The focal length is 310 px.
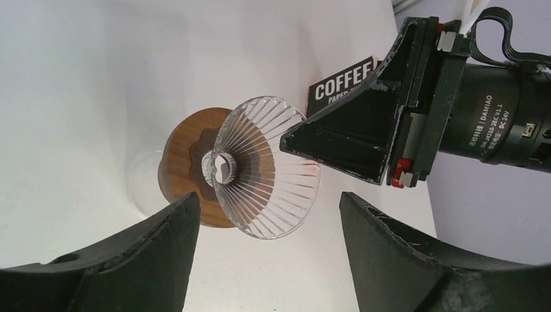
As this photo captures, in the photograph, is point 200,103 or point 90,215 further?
point 200,103

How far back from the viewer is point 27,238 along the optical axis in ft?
0.901

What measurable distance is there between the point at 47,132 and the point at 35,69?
6.4cm

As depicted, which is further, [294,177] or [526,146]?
[294,177]

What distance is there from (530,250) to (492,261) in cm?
80.0

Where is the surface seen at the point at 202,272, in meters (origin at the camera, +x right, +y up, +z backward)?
(-0.089, -0.141, -0.370)

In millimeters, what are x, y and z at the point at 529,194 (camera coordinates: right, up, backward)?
(545, -82, -661)

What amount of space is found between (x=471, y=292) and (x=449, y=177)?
83.5 cm

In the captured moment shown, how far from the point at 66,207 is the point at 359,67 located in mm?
416

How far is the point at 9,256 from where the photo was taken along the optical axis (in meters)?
0.265

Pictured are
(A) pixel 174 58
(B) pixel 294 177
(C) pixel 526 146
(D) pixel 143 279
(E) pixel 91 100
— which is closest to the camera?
(D) pixel 143 279

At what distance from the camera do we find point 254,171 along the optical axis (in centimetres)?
25.6

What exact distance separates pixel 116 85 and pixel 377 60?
0.356 metres

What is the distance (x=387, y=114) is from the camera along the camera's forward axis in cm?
19.2

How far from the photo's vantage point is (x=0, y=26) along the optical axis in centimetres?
29.3

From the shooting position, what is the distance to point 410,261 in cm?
7.4

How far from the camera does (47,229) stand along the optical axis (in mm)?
285

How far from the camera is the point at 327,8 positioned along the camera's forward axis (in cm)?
63.3

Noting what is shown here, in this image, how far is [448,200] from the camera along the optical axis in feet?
2.573

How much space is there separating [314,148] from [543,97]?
130mm

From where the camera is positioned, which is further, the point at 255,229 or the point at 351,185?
the point at 351,185

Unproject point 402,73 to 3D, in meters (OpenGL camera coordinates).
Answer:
(0.072, 0.047, -0.178)

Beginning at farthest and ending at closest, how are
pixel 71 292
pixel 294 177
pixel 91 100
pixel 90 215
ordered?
pixel 91 100 > pixel 90 215 > pixel 294 177 > pixel 71 292
